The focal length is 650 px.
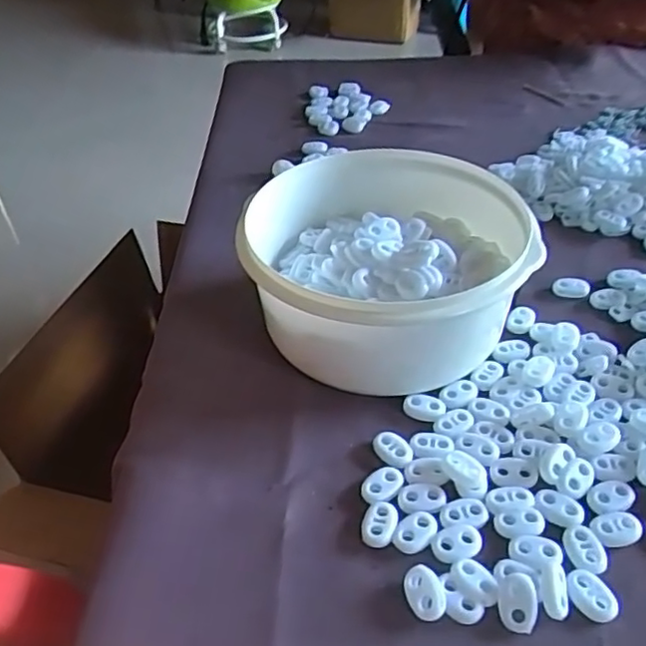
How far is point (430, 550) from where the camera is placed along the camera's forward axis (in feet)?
0.95

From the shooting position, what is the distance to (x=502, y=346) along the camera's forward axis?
37.7 centimetres

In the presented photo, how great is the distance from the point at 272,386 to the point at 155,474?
0.08 m

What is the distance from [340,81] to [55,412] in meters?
0.48

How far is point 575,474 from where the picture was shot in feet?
1.01

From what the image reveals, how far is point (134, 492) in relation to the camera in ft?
1.05

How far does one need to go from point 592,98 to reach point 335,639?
1.855 ft

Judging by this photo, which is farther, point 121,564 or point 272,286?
point 272,286

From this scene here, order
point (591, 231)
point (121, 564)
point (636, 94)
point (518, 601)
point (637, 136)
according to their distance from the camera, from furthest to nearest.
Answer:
1. point (636, 94)
2. point (637, 136)
3. point (591, 231)
4. point (121, 564)
5. point (518, 601)

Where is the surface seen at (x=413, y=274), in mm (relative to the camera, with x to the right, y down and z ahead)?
(47, -25, 340)

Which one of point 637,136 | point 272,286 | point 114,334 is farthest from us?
point 114,334

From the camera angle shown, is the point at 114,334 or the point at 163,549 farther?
the point at 114,334

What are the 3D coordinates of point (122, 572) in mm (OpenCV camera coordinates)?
(-90, 112, 291)

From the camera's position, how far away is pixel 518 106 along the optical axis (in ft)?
2.06

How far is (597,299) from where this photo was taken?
16.07 inches

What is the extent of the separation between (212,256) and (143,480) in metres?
0.18

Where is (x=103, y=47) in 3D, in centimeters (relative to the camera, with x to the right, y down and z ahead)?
(-85.7, -107.5, 253.0)

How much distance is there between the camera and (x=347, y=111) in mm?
643

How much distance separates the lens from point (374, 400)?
0.36 metres

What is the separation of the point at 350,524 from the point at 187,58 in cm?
226.5

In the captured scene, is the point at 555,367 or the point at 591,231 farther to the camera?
the point at 591,231

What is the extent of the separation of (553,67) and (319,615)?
2.086 feet

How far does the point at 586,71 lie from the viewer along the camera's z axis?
2.243 ft
